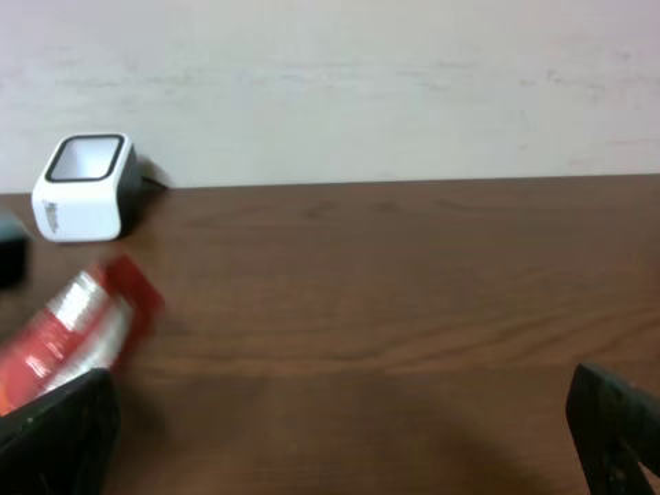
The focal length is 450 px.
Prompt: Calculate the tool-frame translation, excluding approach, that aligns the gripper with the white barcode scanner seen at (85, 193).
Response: 25.9 centimeters to the left and 6.8 centimeters down

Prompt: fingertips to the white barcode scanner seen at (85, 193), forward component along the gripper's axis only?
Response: 36.1 centimeters

